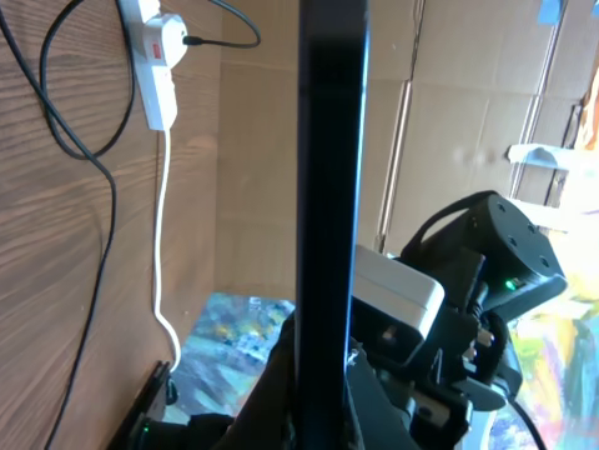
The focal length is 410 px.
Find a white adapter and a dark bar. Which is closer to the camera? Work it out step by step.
White adapter: pixel (157, 30), depth ≈ 46.3 cm
Dark bar: pixel (332, 63), depth ≈ 5.2 cm
Compare the depths: 5.2 < 46.3
Closer: dark bar
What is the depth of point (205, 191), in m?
0.91
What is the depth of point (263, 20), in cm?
90.5
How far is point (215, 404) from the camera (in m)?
1.24
